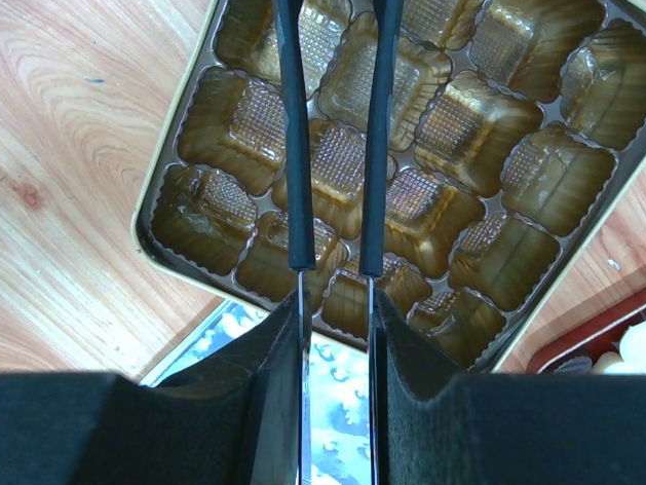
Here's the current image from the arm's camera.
Q1. Which object lies further away from the lens, the point at [617, 161] or the point at [502, 329]? Answer in a sentence.
A1. The point at [502, 329] sits farther back.

Q2. i need the depth for the point at [501, 124]
Roughly is fine. Tell me briefly.
A2. 200 mm or so.

Q3. Tell me by how much the point at [215, 327] is farther from the camera than the point at [532, 17]. Roughly is fine. Tell me briefly.
A3. 86 mm more distance.

